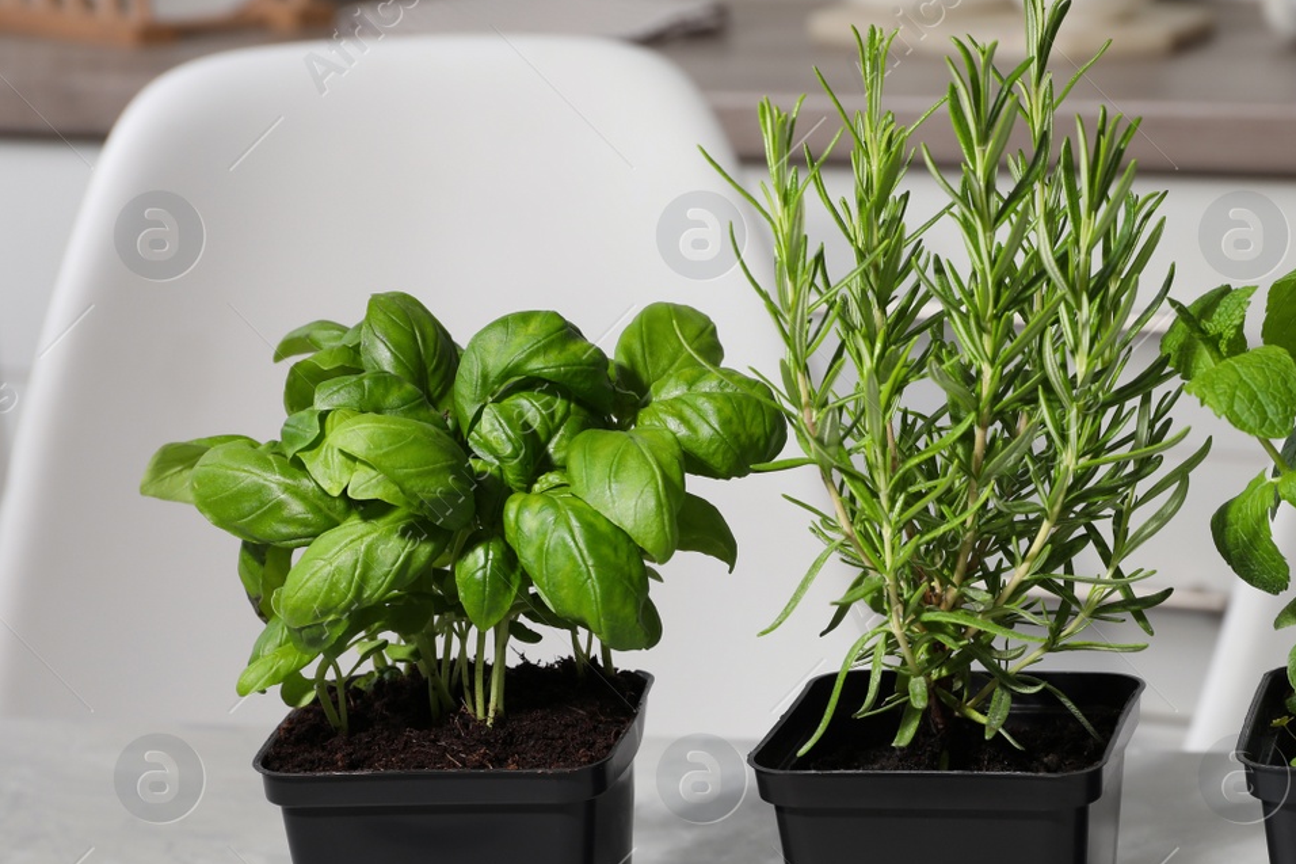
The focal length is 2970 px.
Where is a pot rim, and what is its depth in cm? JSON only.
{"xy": [452, 779], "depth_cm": 90.4}
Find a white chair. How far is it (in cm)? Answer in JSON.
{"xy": [317, 244], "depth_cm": 144.7}
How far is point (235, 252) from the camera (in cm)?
143.4
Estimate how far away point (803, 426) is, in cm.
91.6
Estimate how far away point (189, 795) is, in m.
1.15
